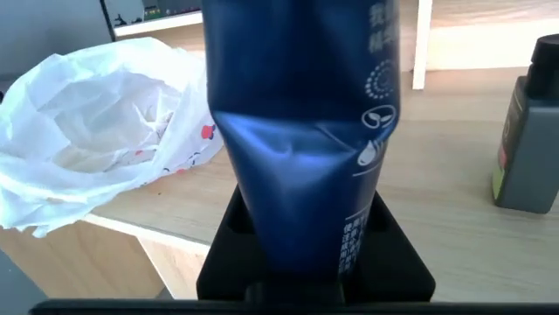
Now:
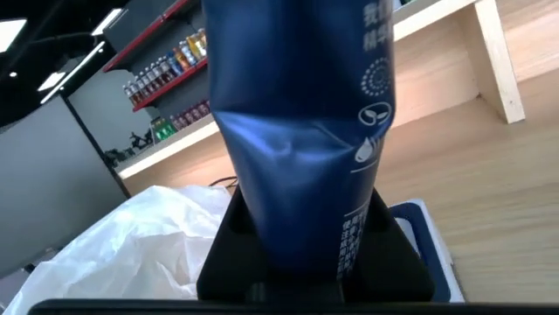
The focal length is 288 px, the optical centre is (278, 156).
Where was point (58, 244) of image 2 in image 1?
hidden
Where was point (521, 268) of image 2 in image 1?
hidden
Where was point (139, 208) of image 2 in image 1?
[132, 46]
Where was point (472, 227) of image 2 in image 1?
hidden
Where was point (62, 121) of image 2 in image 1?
out of view
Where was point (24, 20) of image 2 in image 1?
out of view
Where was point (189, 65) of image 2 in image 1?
out of view
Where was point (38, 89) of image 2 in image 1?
out of view
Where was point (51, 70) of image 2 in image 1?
out of view
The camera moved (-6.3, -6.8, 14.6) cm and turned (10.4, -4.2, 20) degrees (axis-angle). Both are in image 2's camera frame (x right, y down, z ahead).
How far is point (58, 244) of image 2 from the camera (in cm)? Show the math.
Same point in image 1: hidden, so can't triangulate
Estimated depth ≈ 70.2 cm
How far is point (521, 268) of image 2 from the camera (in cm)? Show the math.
Same point in image 1: hidden, so can't triangulate
Estimated depth ≈ 22.7 cm
